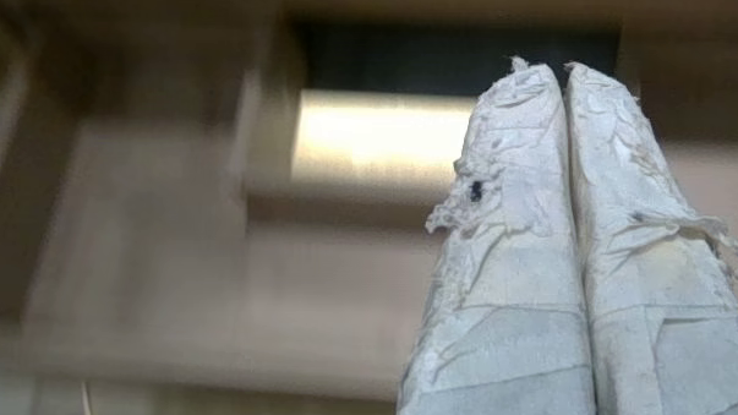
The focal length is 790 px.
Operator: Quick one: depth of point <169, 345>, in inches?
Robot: Its depth is about 35.1 in.
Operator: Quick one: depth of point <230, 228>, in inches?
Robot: Its depth is about 36.2 in.
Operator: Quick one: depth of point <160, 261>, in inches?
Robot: Its depth is about 36.4 in.
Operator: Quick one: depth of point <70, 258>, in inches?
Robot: Its depth is about 37.2 in.
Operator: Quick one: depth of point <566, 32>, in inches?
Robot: Its depth is about 37.4 in.
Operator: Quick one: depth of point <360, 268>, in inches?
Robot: Its depth is about 34.4 in.
